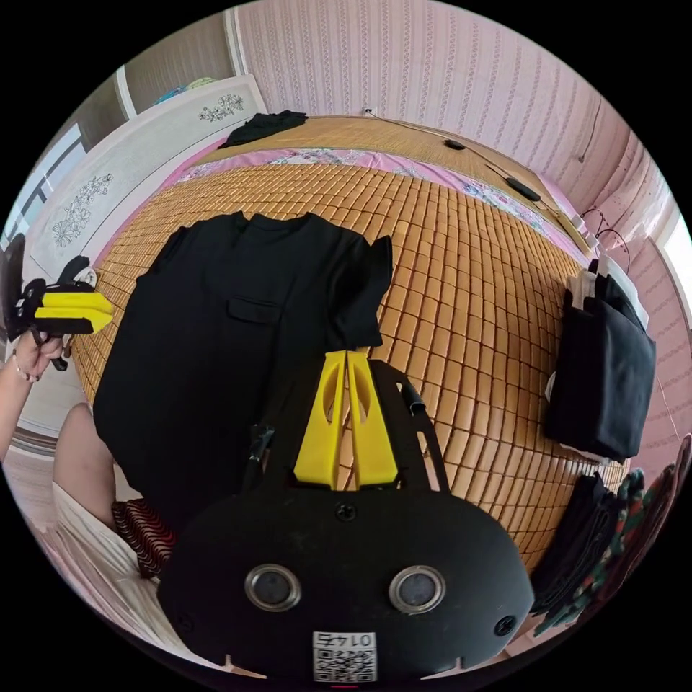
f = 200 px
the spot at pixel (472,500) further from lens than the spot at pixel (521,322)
no
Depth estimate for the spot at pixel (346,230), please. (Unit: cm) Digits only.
27.2
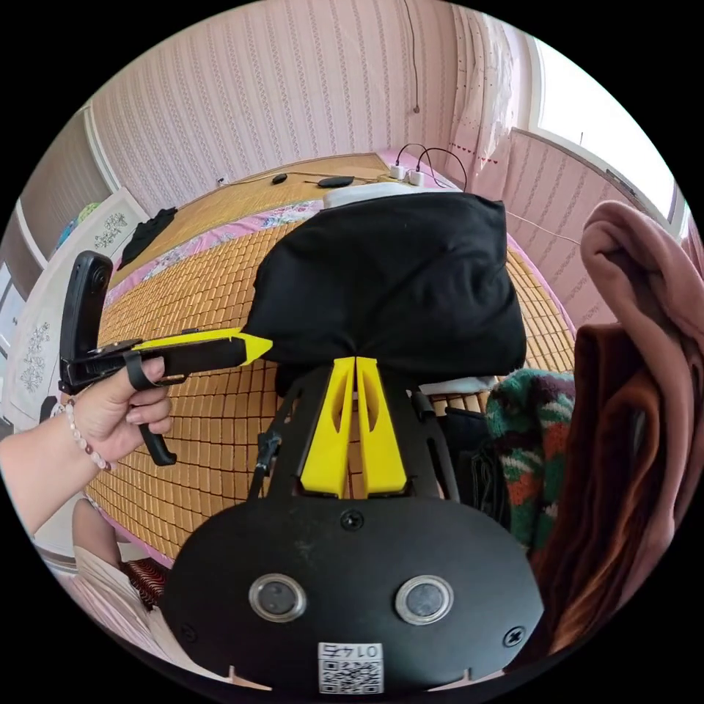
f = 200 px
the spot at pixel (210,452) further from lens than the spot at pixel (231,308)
no
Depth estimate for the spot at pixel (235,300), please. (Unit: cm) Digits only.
36.1
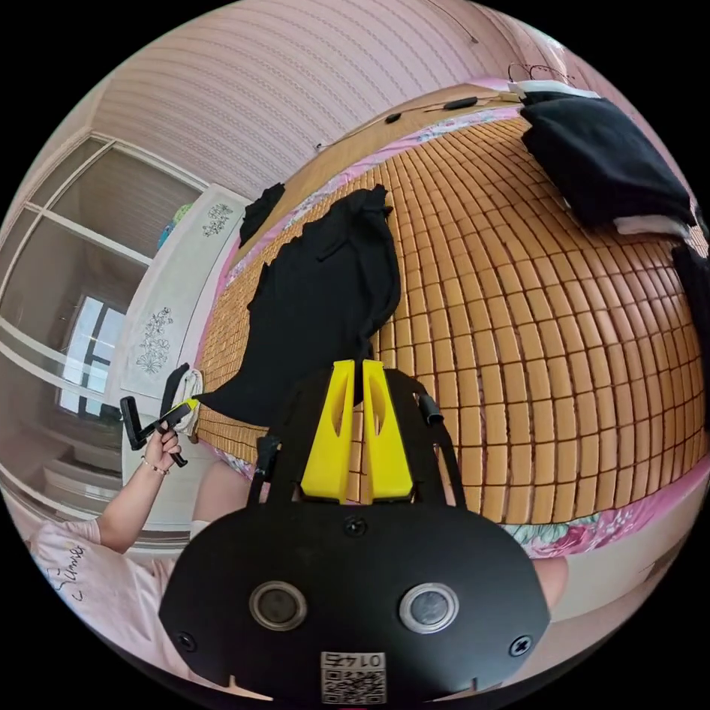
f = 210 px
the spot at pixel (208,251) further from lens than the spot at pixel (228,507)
yes
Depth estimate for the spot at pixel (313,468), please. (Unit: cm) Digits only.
6.2
